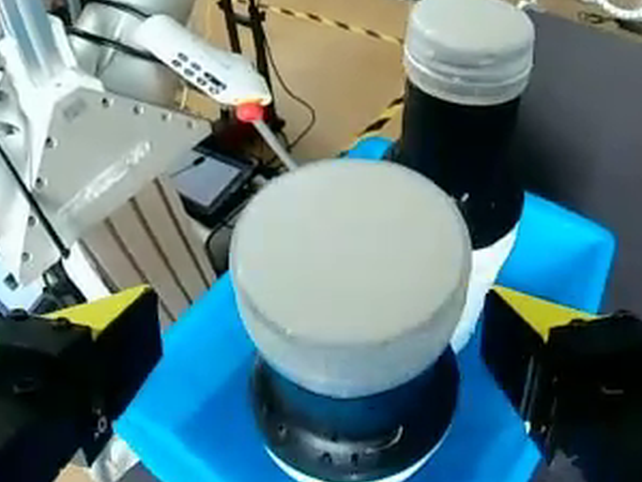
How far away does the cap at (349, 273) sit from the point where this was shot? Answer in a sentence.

That's 7.5 centimeters.

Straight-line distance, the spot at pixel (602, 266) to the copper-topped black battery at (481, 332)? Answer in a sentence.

I can't tell, because I don't see any copper-topped black battery.

